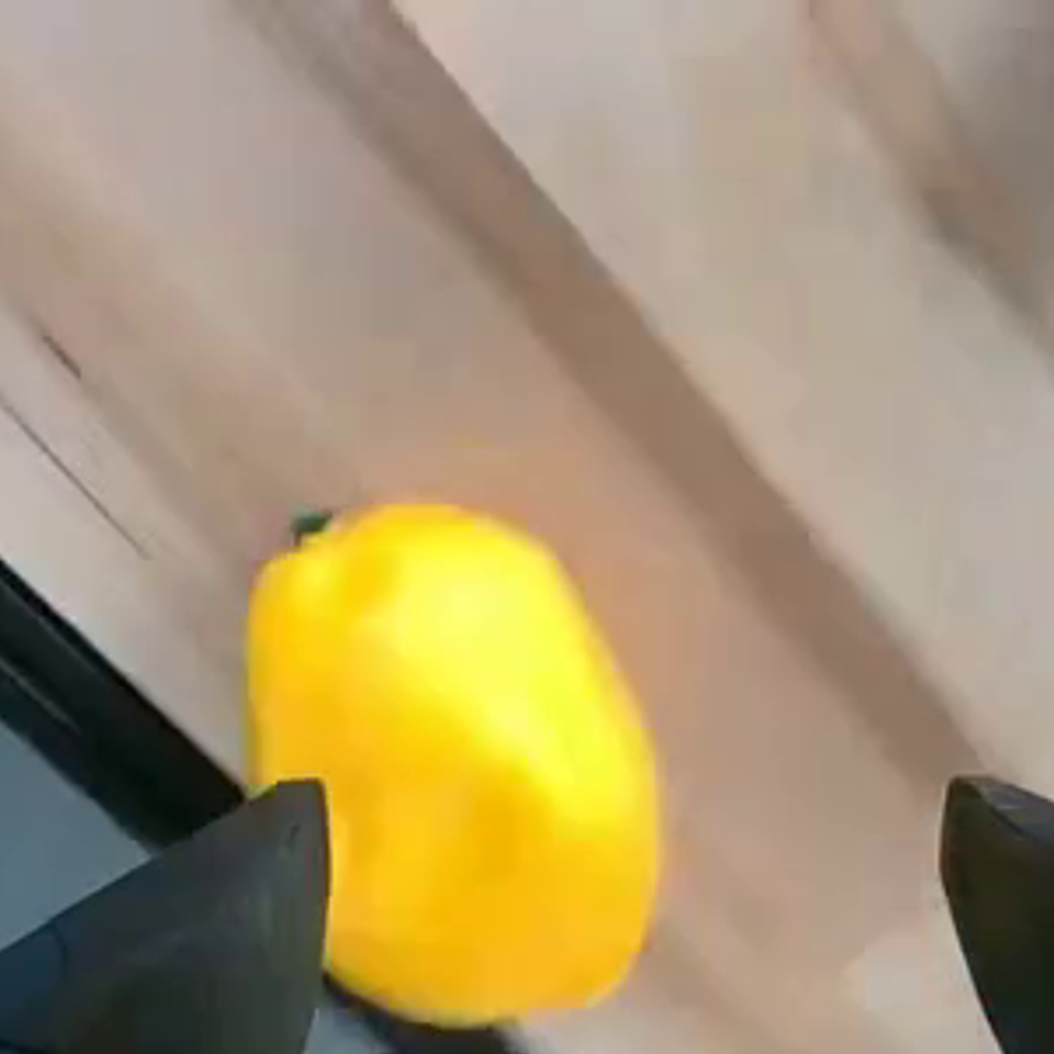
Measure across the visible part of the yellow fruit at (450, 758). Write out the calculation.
True size ≈ 6.6 cm
Edge pixels: (350, 515), (553, 1007)
Size in the image = √((553 − 350)² + (1007 − 515)²) = 532 px
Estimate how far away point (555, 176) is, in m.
0.14
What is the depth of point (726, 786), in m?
0.18
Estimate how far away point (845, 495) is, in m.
0.15
